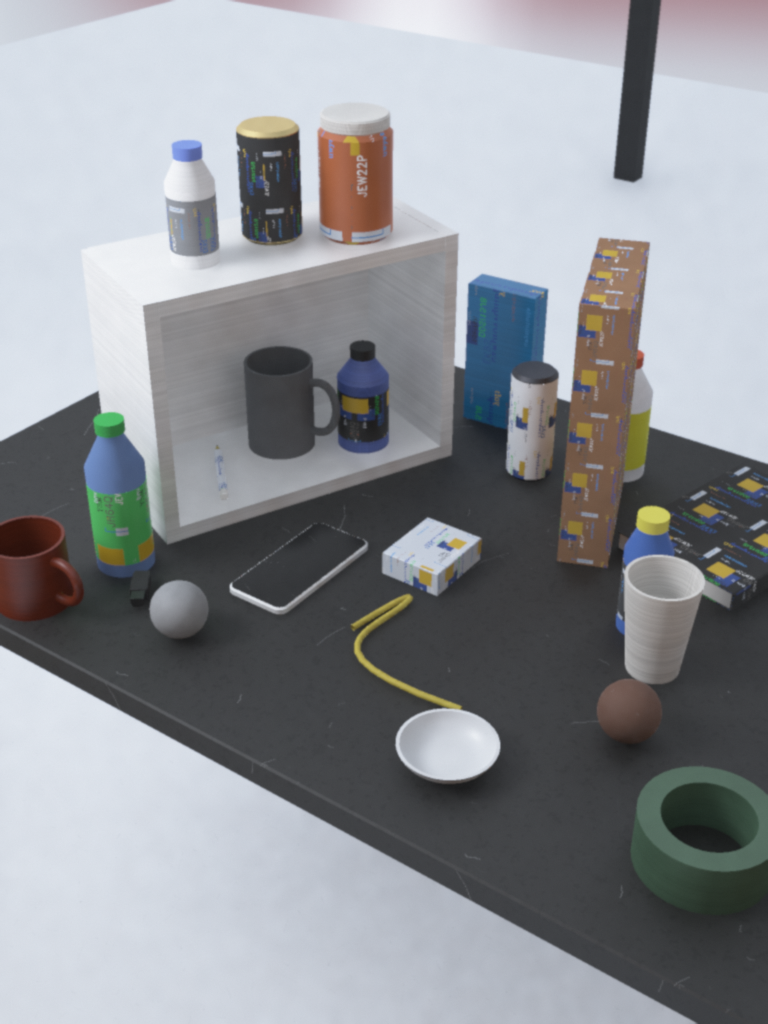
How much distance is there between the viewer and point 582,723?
122.3 centimetres

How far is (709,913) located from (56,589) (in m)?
0.694

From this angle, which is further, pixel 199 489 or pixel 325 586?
pixel 199 489

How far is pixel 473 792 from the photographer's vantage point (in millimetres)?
1149

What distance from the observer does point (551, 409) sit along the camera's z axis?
1530mm

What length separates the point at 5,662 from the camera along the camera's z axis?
95.08 inches

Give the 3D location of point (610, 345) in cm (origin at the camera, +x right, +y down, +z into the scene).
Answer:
(21.7, -16.0, 129.3)

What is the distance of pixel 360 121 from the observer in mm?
1376

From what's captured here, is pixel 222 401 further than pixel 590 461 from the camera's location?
Yes

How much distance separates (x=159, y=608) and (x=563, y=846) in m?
0.450

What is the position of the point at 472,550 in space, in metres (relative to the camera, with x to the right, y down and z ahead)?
(0.093, 0.041, 1.419)

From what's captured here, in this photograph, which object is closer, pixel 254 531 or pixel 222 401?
pixel 254 531

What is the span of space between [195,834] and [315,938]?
27.6 centimetres

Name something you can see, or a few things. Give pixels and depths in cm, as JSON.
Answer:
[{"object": "box", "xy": [601, 399], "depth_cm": 132.5}]

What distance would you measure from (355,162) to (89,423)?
51.8 cm

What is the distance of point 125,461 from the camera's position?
1.352 m

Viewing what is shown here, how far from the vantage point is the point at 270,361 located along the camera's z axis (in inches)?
62.97

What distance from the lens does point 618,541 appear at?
147.1 cm
